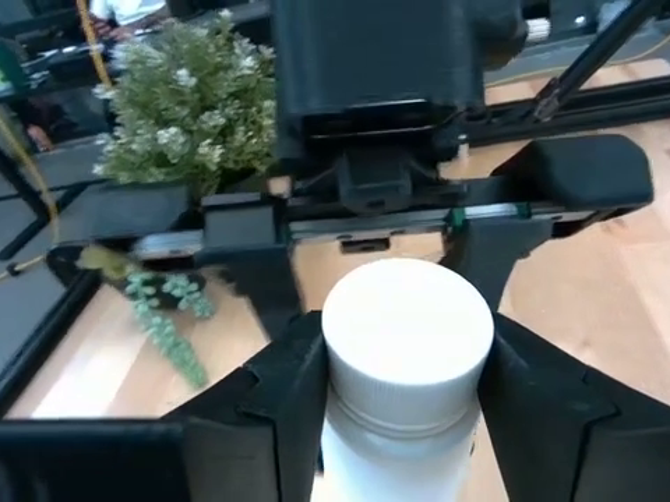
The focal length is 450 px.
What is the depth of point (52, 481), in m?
0.037
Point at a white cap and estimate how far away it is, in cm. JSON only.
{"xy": [408, 320], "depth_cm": 9.3}
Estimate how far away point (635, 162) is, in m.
0.146
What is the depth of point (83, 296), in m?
0.484
